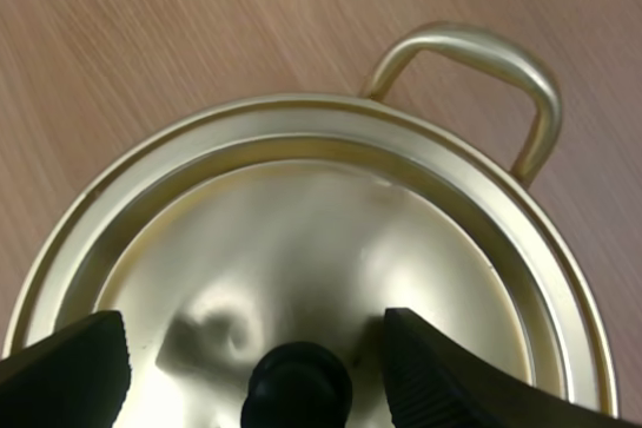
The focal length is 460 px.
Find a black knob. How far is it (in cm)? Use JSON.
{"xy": [296, 406], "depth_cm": 11.1}
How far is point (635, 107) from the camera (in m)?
0.200
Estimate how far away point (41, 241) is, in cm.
21.8
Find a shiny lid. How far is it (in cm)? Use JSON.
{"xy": [308, 223], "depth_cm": 14.1}
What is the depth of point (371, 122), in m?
0.134
